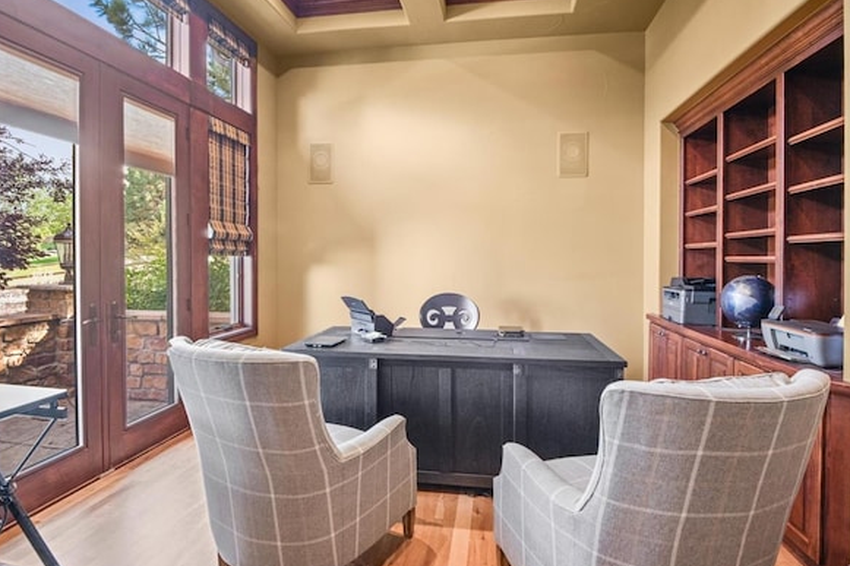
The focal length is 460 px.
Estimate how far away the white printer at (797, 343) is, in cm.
202.9
